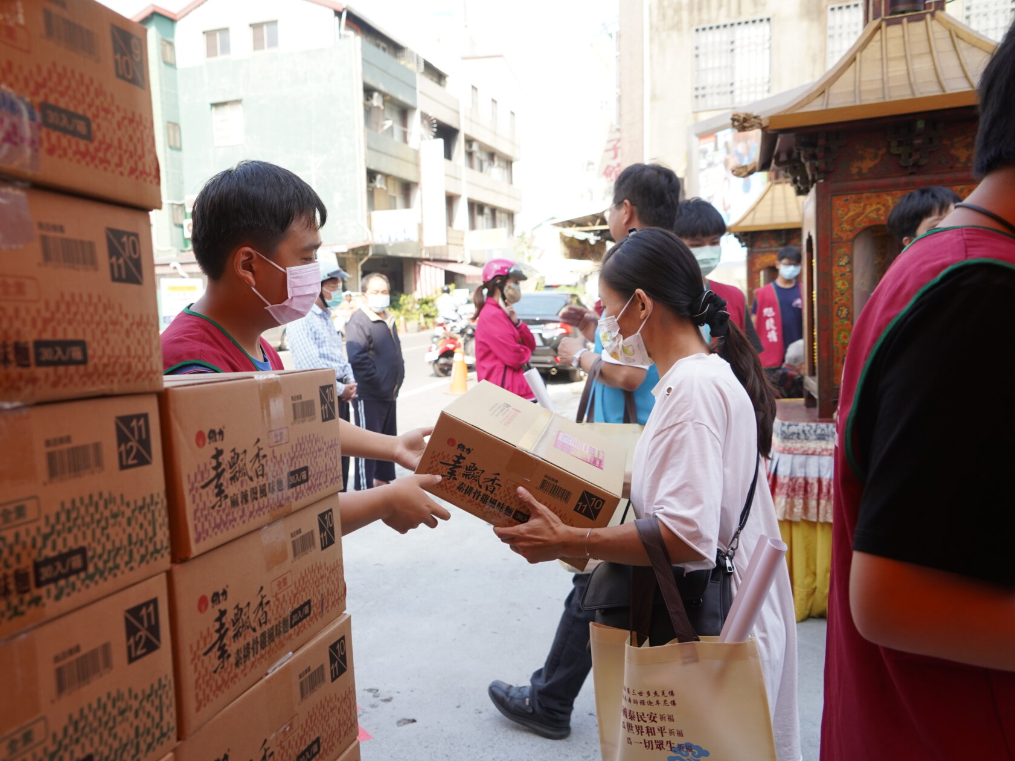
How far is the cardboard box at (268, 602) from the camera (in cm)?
110.2
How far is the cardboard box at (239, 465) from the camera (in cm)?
110.2
